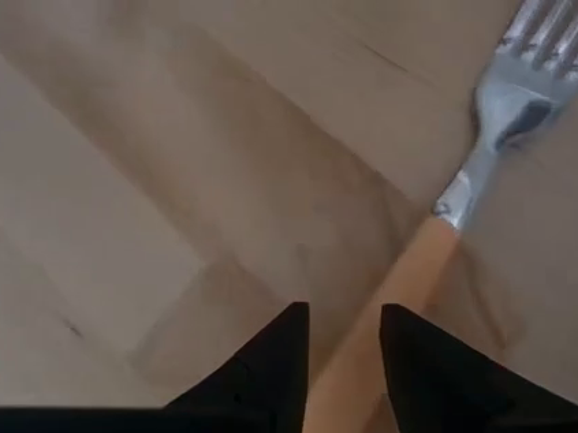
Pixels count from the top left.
Tell me the horizontal and vertical moves to align the end effector with the orange handle. -> Shift 1 millimetre left and 22 millimetres down.
Tell me the horizontal and vertical moves to align the end effector with the cream-handled fork located at (560, 33). -> About 59 millimetres right and 70 millimetres up.
How much more forward travel do the fingers need to be level with the cream-handled fork located at (560, 33)? -> 40 millimetres from the fingertips.
